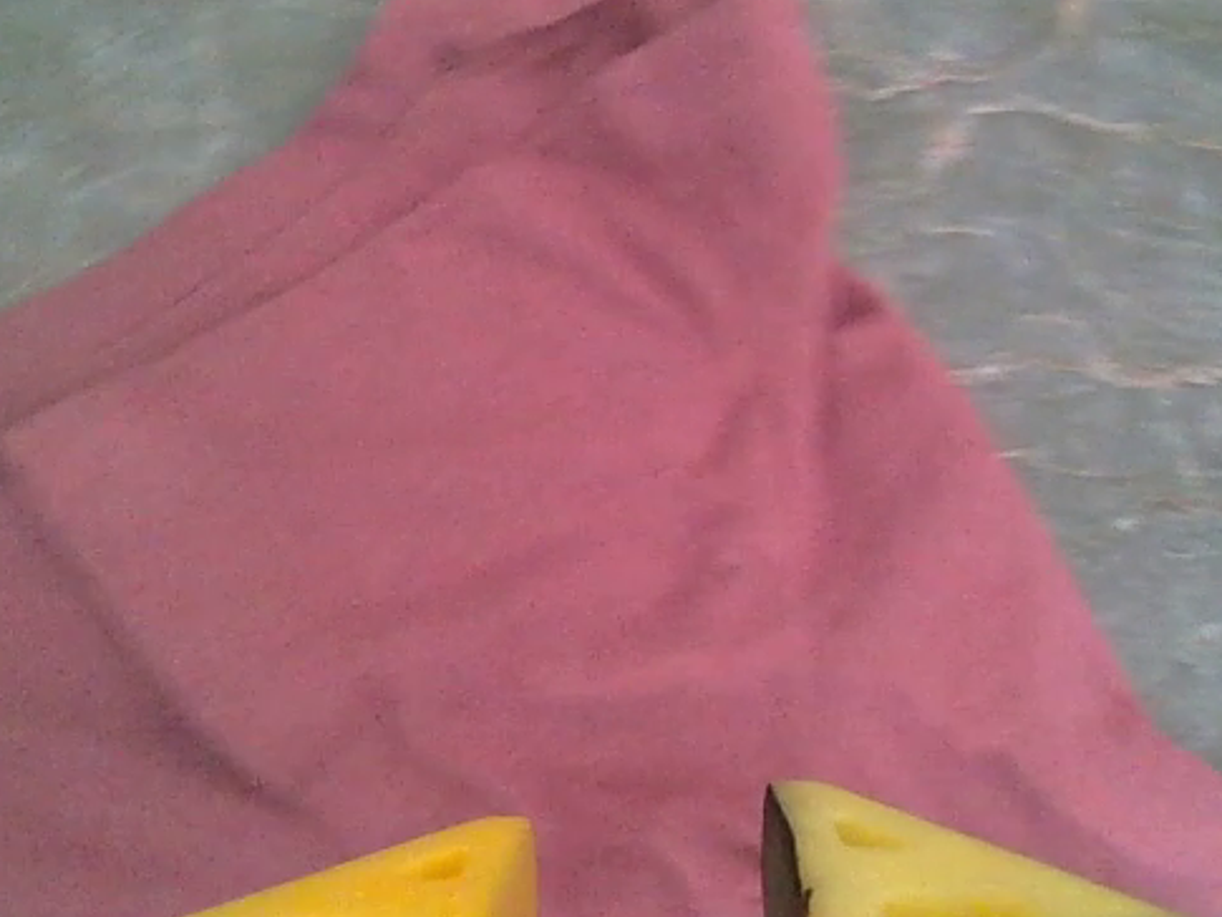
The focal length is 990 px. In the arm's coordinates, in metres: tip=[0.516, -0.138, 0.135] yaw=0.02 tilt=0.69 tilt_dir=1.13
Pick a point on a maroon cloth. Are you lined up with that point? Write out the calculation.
Maroon cloth: pixel (487, 467)
Going straight down, the gripper lands at: (459, 726)
Offset right in the image ≈ 0.005 m
Offset up in the image ≈ 0.054 m
Image right, in the arm's axes = (cos(yaw), sin(yaw)) = (cos(0.02), sin(0.02)) = (1.000, 0.020)
Image up, in the arm's axes = (-sin(yaw), cos(yaw)) = (-0.020, 1.000)
Move = offset right · image right + offset up · image up = 0.005 · (1.000, 0.020) + 0.054 · (-0.020, 1.000) = (0.004, 0.054) m
Goal = tip + move = (0.516, -0.138) + (0.004, 0.054) = (0.520, -0.084) m
Length of the move = √(0.004² + 0.054²) = 0.054 m
Lined up (within 0.02 m)? 0.054 ≥ 0.02, so no
